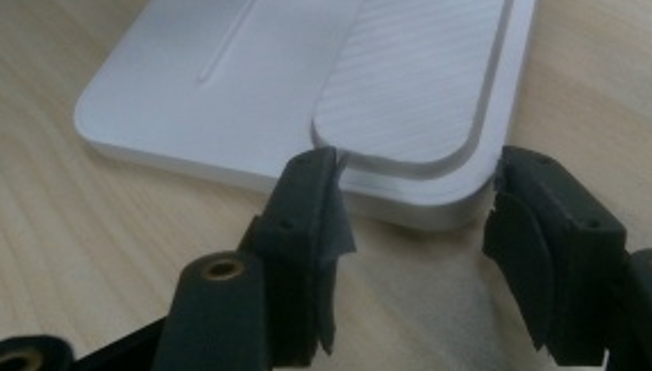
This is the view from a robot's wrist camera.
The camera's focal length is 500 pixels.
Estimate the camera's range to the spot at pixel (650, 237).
10.5 cm.
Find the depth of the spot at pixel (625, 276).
About 6.3 cm from the camera.
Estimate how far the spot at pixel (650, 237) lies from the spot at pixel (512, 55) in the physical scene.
5.3 cm
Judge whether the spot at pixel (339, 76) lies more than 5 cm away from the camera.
Yes
